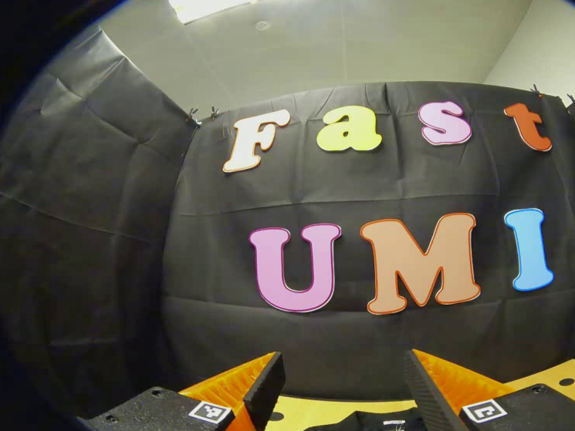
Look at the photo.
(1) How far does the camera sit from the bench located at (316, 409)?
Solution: ~472 mm
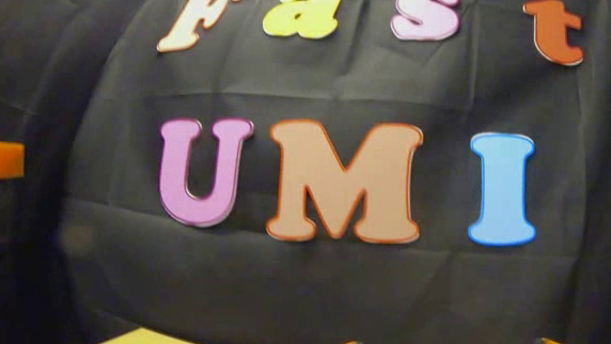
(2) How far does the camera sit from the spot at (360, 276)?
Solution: ~765 mm
